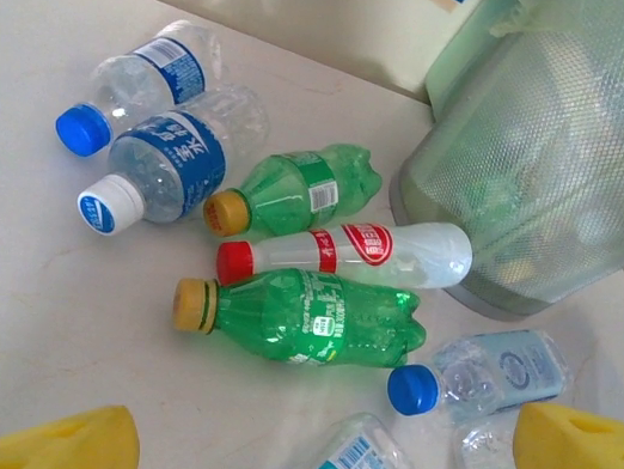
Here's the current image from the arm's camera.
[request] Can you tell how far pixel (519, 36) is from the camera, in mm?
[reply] 355 millimetres.
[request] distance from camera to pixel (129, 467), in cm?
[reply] 9.0 centimetres.
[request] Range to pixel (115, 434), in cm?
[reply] 8.5 centimetres.
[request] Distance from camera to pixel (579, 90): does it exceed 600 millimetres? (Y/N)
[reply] N.
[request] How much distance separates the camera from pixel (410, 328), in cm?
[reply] 30.9 centimetres.
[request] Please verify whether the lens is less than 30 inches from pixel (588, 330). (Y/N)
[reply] Y.
